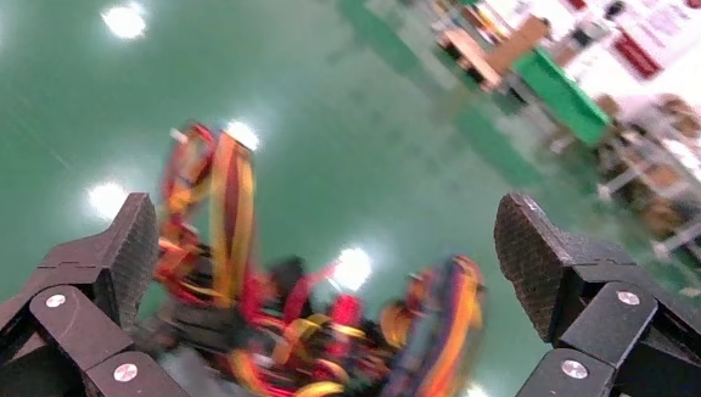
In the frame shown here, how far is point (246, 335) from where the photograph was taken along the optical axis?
0.839 ft

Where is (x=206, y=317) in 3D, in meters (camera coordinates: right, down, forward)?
(-0.073, 0.059, 0.261)

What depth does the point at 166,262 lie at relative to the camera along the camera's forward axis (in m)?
0.286

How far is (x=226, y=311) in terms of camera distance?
260 mm

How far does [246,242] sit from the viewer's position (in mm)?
267

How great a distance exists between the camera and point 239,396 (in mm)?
264

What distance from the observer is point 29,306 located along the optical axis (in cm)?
9.1

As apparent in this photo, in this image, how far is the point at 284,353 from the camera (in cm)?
26.4

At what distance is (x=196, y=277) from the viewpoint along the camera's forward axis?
0.285 meters

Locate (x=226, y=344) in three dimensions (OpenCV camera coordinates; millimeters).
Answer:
(-58, 68, 246)

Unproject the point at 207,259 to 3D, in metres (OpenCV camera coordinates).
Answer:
(-0.081, 0.034, 0.292)

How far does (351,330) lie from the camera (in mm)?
288
